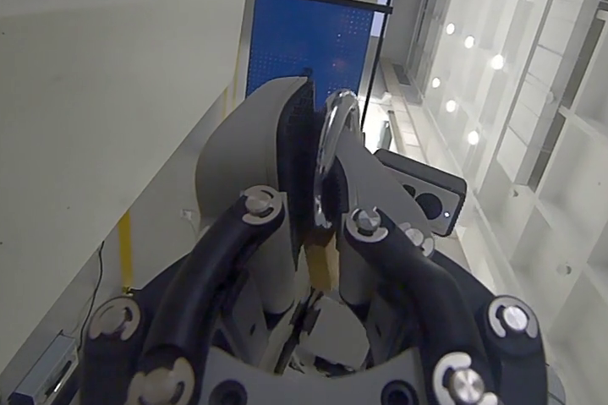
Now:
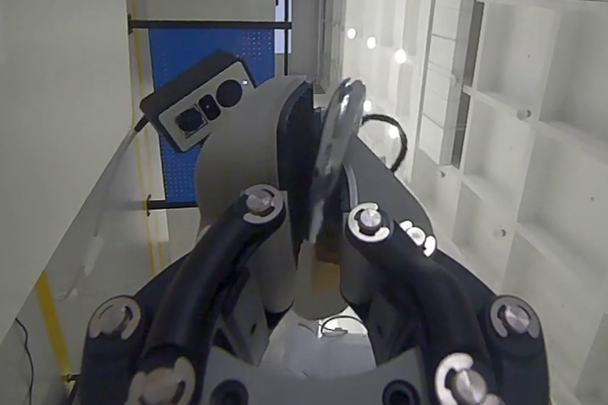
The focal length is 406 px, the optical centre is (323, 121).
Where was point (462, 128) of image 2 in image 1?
[548, 151]
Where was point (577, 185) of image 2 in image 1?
out of view
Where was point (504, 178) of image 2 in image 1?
[583, 214]
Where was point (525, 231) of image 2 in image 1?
[593, 274]
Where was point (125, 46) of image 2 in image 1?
[241, 4]
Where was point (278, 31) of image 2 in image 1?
[378, 14]
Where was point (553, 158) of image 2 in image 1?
out of view
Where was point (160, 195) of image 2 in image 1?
hidden
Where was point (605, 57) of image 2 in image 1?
out of view
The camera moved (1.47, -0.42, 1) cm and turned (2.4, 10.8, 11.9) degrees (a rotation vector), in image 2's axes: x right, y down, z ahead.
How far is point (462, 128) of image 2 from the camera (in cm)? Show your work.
In image 1: (548, 151)
Lens distortion: small
With the camera's turn undone = (548, 151) rotated by (-2.4, -10.8, -11.9) degrees = (460, 129)
Parallax in x = 460 − 462 = -2 px, too small to triangulate
Depth ≈ 670.6 cm
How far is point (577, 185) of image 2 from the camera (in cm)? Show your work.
In image 1: out of view, so can't triangulate
Depth ≈ 472.1 cm
